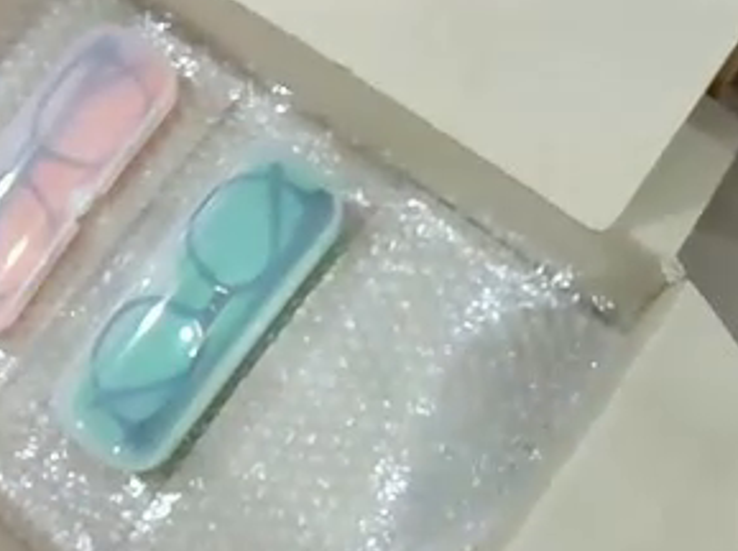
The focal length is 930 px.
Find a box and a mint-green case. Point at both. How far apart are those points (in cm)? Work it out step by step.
Box: at (473, 16), depth ~ 35.5 cm
Mint-green case: at (261, 233), depth ~ 39.4 cm
Gap in the image plane ~ 12.5 cm
Depth gap = 39.4 - 35.5 = 3.9 cm
Distance = sqrt(gap in the image plane**2 + depth gap**2) = sqrt(12.5**2 + 3.9**2) = 13.1 cm
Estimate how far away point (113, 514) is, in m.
0.40
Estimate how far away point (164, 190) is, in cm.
42.8
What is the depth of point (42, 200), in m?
0.42
